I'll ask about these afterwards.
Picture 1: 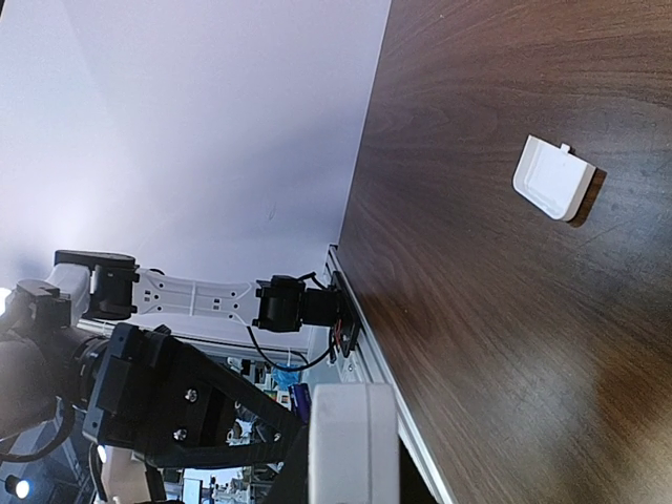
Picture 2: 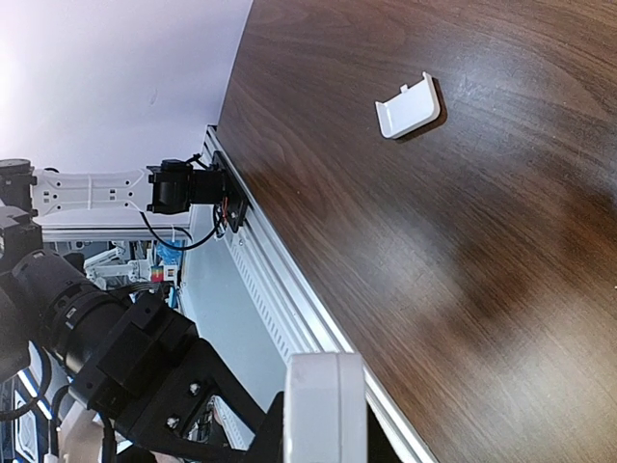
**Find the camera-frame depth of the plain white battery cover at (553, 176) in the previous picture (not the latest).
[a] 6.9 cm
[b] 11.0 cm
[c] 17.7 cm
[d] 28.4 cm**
c

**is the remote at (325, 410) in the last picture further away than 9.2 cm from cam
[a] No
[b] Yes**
a

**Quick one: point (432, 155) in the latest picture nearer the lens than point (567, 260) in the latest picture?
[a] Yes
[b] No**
b

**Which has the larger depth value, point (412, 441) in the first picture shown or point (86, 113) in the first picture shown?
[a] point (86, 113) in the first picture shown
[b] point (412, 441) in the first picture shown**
a

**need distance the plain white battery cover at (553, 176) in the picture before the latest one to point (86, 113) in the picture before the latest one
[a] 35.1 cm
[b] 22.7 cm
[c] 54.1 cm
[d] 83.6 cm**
d

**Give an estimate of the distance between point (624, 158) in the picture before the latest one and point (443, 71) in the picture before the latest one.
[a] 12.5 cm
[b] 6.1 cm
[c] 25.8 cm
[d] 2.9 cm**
c

